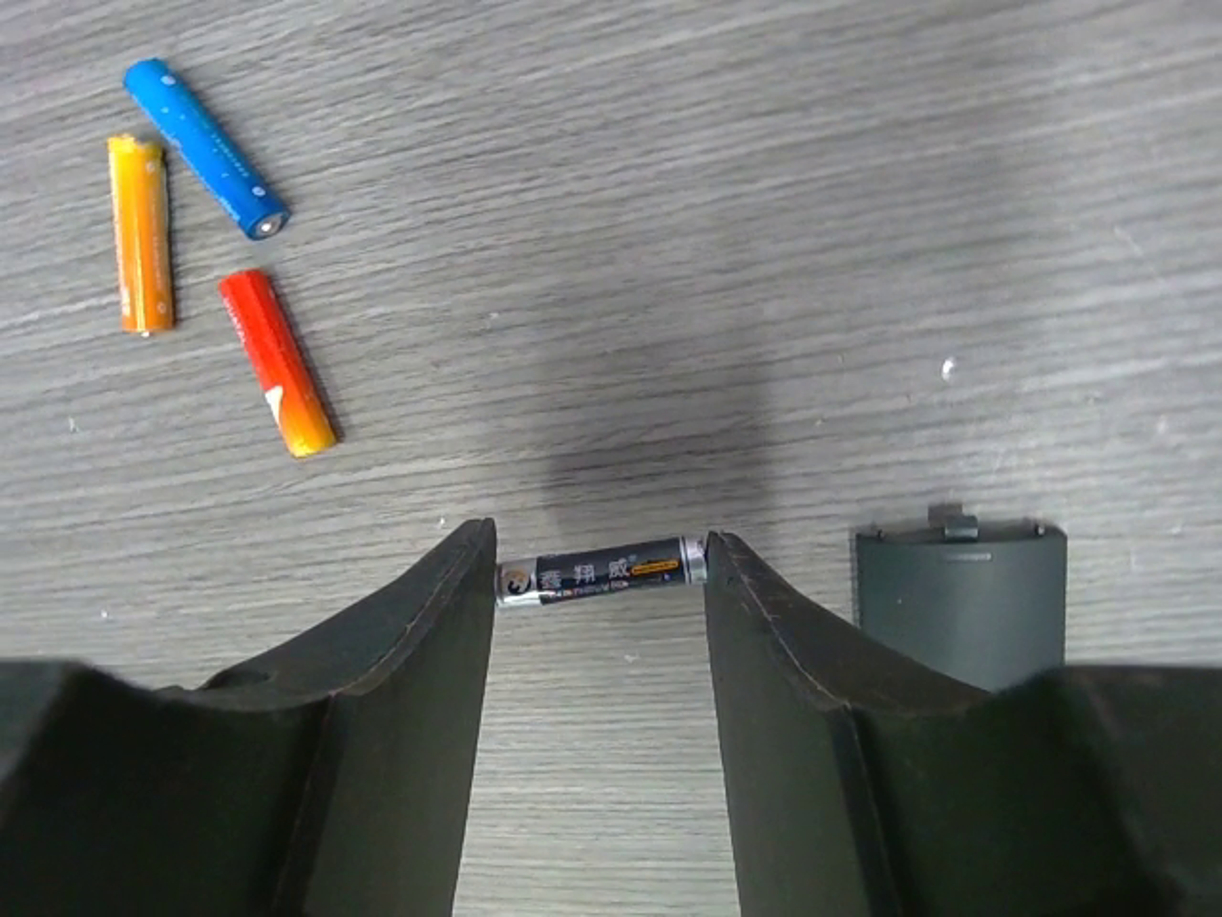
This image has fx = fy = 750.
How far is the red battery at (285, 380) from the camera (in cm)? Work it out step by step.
Physical size ≈ 4.2 cm
Edge pixels: (239, 273), (315, 451)
Size in pixels = √((315 - 239)² + (451 - 273)²) = 194 px
Depth = focal length × physical size / size in pixels = 750 × 4.2 / 194 = 16.2 cm
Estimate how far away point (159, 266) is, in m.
0.169
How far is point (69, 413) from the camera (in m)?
0.190
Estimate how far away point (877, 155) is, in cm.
13.8
